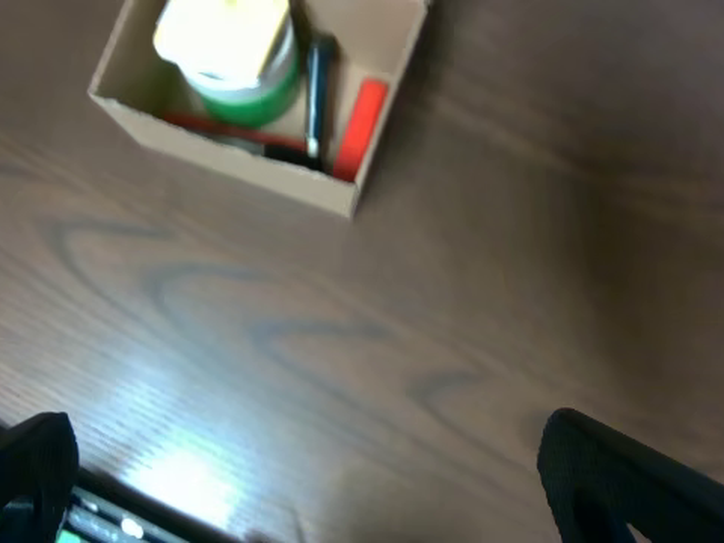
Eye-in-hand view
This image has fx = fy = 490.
**the box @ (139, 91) less than 20 centimetres from the end effector fingertips
(A) No
(B) Yes**
(A) No

